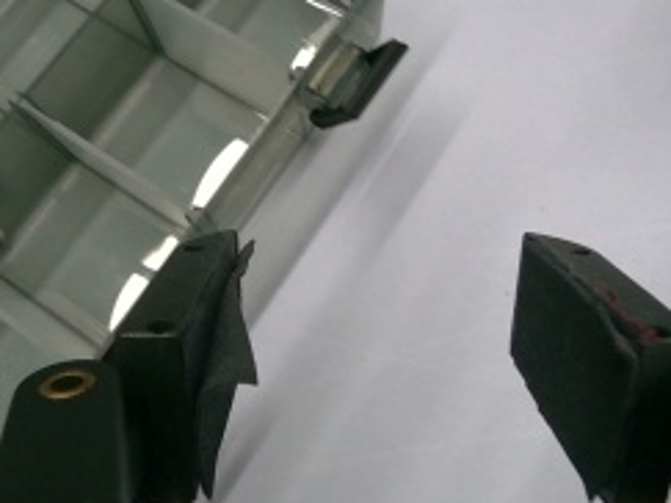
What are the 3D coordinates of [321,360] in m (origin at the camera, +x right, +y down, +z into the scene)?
(-0.004, 0.034, 0.189)

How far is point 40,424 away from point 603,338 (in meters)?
0.066

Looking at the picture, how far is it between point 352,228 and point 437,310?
0.127 feet

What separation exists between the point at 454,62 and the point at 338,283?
9.0 cm

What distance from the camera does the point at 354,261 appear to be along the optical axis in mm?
197

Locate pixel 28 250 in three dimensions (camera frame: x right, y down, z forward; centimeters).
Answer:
(-10.2, 0.0, 19.7)

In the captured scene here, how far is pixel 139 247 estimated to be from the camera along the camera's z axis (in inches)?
7.75

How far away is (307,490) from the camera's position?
17.9 cm

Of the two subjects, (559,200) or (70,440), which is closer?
(70,440)

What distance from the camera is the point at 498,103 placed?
21.0 cm

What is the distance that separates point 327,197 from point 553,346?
12.2 cm

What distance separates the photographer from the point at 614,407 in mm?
73

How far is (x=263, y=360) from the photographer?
0.620 ft

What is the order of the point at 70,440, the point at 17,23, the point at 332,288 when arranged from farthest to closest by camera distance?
the point at 17,23
the point at 332,288
the point at 70,440

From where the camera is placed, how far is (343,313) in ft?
0.631

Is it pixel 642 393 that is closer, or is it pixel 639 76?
pixel 642 393

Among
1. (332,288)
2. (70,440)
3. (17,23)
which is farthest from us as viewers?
(17,23)

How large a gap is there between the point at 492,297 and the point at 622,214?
5.2 cm

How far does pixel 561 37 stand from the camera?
216 millimetres

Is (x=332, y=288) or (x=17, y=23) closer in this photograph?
(x=332, y=288)

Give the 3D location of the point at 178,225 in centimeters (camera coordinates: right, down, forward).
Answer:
(-5.2, -0.9, 19.8)

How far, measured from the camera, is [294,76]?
0.165 metres
